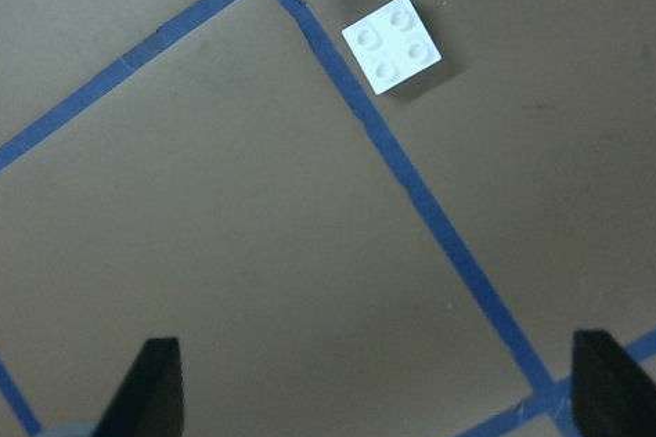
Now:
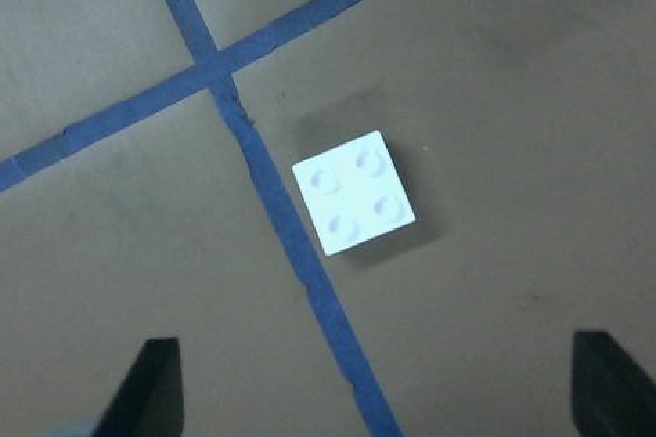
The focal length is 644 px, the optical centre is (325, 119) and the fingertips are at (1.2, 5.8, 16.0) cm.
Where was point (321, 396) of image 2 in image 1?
[385, 199]
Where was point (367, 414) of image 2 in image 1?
[420, 207]
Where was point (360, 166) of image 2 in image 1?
[394, 23]
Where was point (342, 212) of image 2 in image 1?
[384, 60]
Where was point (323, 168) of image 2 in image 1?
[365, 28]
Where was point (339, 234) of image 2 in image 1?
[384, 77]
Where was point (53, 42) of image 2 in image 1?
out of view
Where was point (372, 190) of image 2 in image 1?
[406, 40]
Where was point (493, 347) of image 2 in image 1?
[511, 147]
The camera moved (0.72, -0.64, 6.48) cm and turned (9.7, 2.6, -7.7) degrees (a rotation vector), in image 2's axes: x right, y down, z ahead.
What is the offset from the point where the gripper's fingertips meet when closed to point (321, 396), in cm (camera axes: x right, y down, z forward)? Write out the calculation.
Match in image 1: (385, 199)
Lens distortion: small
With the camera's turn undone = (385, 199) rotated by (-9.7, -2.6, 7.7) degrees = (338, 318)
Parallax in y = 318 - 396 = -78 px
Pixels from centre = 318 - 119 = 199 px
Depth = (focal length * move down - pixels from centre * move ahead) / parallax = (644 * (-0.64) - 199 * 6.48) / (-78) = (-412.16 - 1289.52) / (-78) = -1701.68 / (-78) = 21.8 cm
Right of the camera = (x - centre x) * depth / focal length = (321 - 325) * 21.8 / 644 = -0.1 cm
Down from the camera = (y - centre y) * depth / focal length = (396 - 119) * 21.8 / 644 = 9.4 cm
Offset = (right, down, depth) - fingertips = (-0.1, 9.4, 21.8) - (1.2, 5.8, 16.0) = (-1.3, 3.6, 5.8) cm
Between the fingers? no
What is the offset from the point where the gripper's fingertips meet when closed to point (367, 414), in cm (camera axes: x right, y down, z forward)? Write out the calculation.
Match in image 1: (420, 207)
Lens distortion: small
With the camera's turn undone = (420, 207) rotated by (-9.7, -2.6, 7.7) degrees = (373, 331)
Parallax in y = 331 - 414 = -83 px
Pixels from centre = 331 - 119 = 212 px
Depth = (focal length * move down - pixels from centre * move ahead) / parallax = (644 * (-0.64) - 212 * 6.48) / (-83) = (-412.16 - 1373.76) / (-83) = -1785.92 / (-83) = 21.5 cm
Right of the camera = (x - centre x) * depth / focal length = (367 - 325) * 21.5 / 644 = 1.4 cm
Down from the camera = (y - centre y) * depth / focal length = (414 - 119) * 21.5 / 644 = 9.8 cm
Offset = (right, down, depth) - fingertips = (1.4, 9.8, 21.5) - (1.2, 5.8, 16.0) = (0.2, 4.0, 5.5) cm
Between the fingers? no
